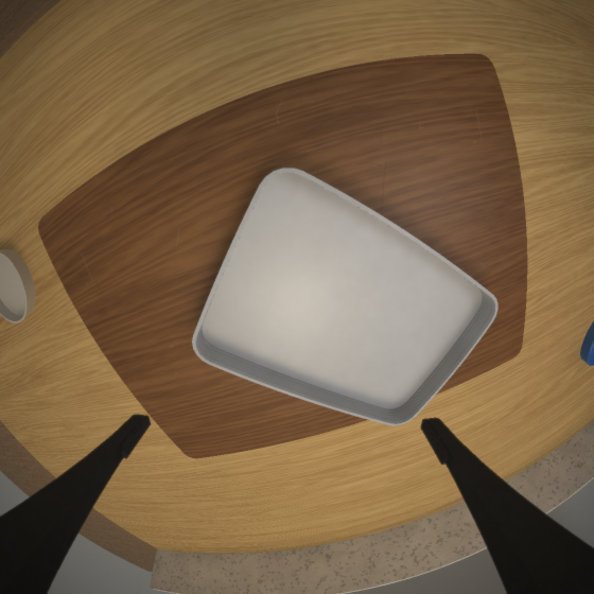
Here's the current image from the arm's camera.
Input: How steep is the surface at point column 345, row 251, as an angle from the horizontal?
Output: 0°
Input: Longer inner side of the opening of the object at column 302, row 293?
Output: 8.3 inches
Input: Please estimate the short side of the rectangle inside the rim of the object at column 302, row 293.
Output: 5.9 inches
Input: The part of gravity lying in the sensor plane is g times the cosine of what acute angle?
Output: 66°
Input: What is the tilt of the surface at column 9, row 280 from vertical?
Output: 90°
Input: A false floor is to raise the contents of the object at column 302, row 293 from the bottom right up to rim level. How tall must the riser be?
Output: 0.8 inches
